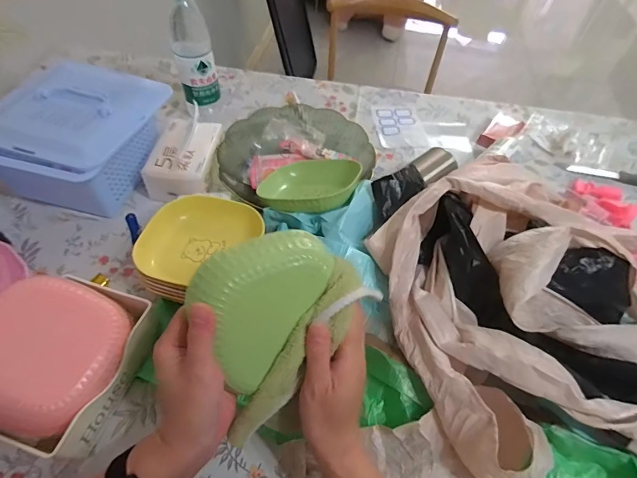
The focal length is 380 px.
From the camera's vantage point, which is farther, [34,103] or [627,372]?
[34,103]

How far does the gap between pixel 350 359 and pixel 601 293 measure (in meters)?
0.316

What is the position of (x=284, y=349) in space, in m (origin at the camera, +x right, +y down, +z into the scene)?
(-0.029, 0.094, 0.322)

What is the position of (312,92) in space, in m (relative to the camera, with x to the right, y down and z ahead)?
(-0.013, -0.302, 0.781)

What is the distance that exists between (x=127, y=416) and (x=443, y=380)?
0.340m

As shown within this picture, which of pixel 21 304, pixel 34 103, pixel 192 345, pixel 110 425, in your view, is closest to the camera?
pixel 192 345

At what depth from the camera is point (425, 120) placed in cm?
74.4

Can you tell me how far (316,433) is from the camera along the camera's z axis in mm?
312

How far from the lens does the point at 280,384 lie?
0.319 m

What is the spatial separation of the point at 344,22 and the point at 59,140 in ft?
7.723

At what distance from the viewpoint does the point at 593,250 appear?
423 mm

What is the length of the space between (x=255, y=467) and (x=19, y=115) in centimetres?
54.3

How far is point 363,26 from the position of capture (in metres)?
2.469

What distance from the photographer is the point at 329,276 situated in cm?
33.6

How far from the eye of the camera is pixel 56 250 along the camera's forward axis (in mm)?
535

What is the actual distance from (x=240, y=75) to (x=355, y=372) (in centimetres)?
68.5

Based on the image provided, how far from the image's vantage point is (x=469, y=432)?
1.183 feet

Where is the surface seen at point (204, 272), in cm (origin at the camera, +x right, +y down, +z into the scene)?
(-9.2, 2.7, 30.6)

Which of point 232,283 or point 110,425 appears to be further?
point 110,425

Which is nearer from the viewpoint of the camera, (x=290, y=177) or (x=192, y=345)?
(x=192, y=345)

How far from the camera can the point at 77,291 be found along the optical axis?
0.388 meters

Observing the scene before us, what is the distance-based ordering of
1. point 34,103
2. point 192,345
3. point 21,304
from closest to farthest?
point 192,345 → point 21,304 → point 34,103

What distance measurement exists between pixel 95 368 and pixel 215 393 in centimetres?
15.8
